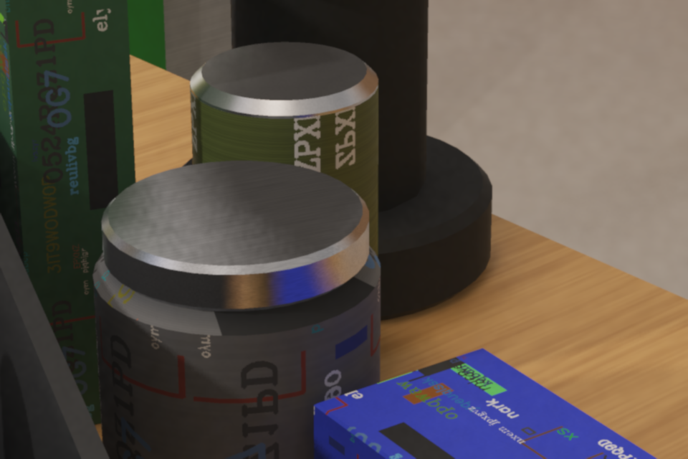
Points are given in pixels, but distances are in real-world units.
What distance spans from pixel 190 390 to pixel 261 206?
0.06 metres

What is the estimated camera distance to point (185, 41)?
7.857ft

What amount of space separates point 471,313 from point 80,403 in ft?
1.08

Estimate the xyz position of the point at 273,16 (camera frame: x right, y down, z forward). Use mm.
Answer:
(-27, -81, 829)

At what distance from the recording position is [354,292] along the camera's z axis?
65.2 centimetres

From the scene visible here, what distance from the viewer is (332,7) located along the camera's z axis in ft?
2.69

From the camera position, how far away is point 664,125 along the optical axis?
297.2cm

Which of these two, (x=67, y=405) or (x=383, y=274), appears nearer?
(x=67, y=405)

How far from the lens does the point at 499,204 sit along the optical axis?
8.977 ft

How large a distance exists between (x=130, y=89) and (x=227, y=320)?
5.06 inches

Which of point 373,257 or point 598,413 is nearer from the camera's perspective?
point 373,257

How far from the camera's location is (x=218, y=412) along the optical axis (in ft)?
2.11

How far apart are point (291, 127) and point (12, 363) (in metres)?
0.15

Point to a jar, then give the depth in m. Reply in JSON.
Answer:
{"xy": [232, 310], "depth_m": 0.635}

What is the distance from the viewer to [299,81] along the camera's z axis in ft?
2.46

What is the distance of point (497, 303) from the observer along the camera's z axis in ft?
2.84

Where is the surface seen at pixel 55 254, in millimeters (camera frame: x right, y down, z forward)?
(-99, 9, 746)
